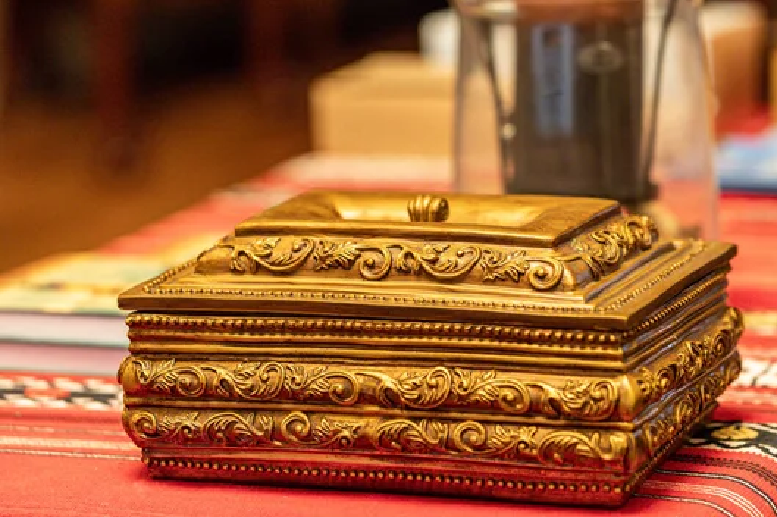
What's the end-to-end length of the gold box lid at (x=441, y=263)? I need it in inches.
Probably 8.6 in.
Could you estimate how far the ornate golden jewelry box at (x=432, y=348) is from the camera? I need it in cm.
About 87.0 cm.
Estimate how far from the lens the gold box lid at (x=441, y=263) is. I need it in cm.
Around 87.9 cm.
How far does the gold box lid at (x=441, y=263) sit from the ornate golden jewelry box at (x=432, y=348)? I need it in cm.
They're about 3.1 cm apart.
